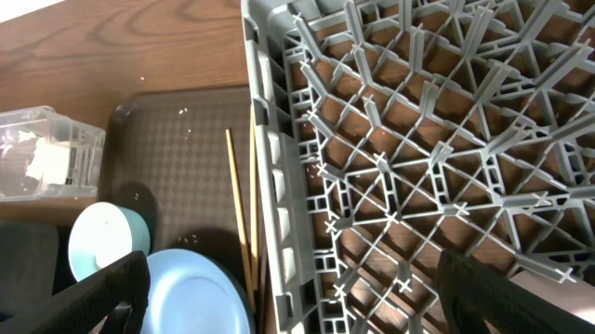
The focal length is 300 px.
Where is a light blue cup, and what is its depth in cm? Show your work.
Position in the image: (110, 231)
Opposite edges: (68, 249), (143, 220)
Apparent size = √((143 - 68)² + (249 - 220)²) = 80 px
Physical size ≈ 11.8 cm
Distance = focal length × physical size / apparent size = 300 × 11.8 / 80 = 44.2 cm
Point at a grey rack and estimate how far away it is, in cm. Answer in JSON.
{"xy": [517, 78], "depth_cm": 29.7}
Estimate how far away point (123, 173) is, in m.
0.478
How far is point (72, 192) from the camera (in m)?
0.454
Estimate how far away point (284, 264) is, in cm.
28.7
